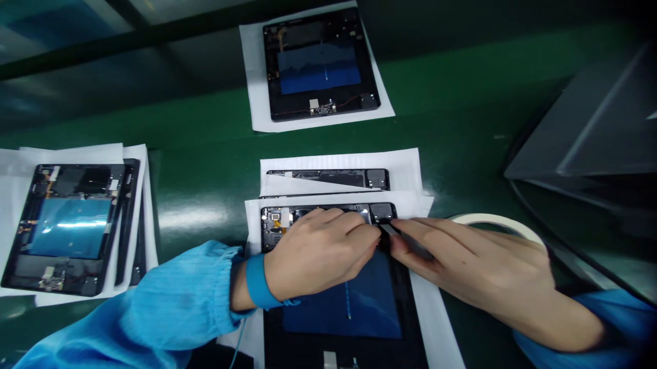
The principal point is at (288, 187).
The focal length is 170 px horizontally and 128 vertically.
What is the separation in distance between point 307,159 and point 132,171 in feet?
0.88

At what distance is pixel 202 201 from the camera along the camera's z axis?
0.24 m

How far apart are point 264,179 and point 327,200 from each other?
0.297ft

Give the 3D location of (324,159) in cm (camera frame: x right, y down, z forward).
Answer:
(4.9, -5.0, 22.4)

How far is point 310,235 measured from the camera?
0.15m

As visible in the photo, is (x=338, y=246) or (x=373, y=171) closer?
(x=338, y=246)

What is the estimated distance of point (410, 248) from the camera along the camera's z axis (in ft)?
0.51

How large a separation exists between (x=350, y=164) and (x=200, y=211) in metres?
0.23

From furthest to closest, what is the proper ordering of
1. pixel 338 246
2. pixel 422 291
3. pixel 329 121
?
1. pixel 329 121
2. pixel 422 291
3. pixel 338 246

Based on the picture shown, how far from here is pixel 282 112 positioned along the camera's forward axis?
0.25 m

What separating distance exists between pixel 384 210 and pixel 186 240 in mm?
270

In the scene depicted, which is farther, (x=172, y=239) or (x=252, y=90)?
(x=252, y=90)

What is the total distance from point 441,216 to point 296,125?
0.811 feet

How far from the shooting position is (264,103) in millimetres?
259

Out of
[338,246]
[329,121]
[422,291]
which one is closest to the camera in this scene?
[338,246]

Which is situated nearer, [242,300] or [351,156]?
[242,300]

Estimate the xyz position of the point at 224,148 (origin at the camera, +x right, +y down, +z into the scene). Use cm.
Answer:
(-10.1, -7.9, 25.9)

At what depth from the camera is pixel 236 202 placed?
0.773 ft

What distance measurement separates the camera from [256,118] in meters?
0.26

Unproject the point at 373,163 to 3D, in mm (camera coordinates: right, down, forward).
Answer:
(109, -41, 212)

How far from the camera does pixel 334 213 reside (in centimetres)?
17.1

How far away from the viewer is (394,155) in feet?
0.67

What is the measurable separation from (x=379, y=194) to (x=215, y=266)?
0.21m
